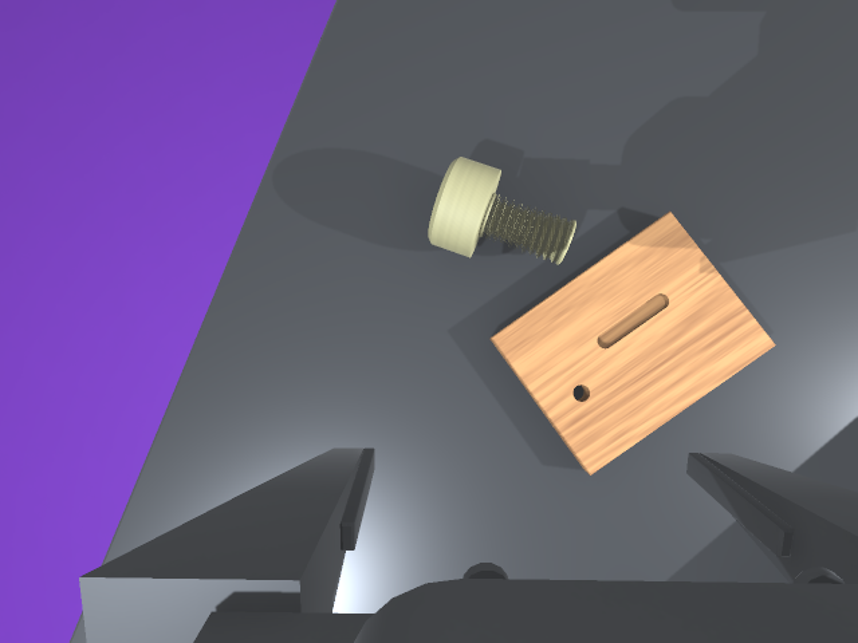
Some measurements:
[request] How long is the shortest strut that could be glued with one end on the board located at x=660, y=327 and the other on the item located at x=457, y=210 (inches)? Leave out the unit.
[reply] 0.4
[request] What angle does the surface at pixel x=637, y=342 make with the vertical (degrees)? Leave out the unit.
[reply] 90
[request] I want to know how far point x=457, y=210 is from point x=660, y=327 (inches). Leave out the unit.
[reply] 3.9
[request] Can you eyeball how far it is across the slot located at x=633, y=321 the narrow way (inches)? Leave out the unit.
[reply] 0.3
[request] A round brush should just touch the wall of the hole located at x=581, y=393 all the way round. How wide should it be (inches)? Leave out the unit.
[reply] 0.3
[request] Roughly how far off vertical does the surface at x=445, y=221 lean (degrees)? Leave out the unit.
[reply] 50
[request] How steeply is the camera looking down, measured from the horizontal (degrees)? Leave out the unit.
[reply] 84
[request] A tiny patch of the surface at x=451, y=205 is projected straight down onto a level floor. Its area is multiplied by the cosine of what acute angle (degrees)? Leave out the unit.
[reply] 19
